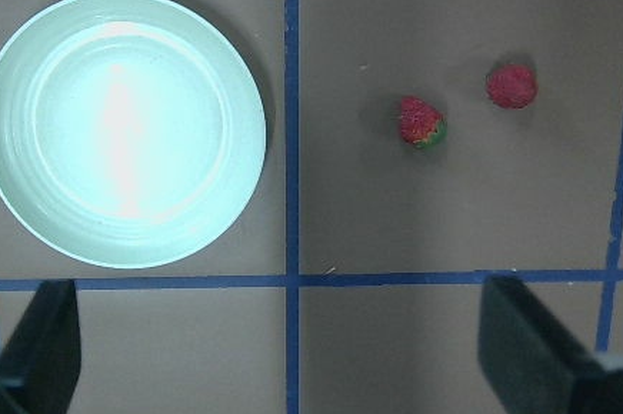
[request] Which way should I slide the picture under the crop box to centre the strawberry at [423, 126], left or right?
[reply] left
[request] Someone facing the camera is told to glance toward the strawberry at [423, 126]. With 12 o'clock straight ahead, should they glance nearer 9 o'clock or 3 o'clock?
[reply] 9 o'clock
